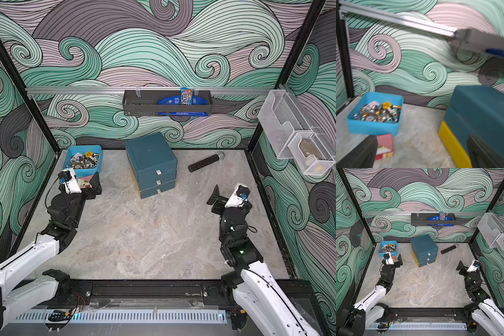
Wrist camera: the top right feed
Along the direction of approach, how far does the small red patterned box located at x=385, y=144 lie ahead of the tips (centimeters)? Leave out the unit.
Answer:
13.9
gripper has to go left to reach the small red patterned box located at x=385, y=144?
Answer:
yes
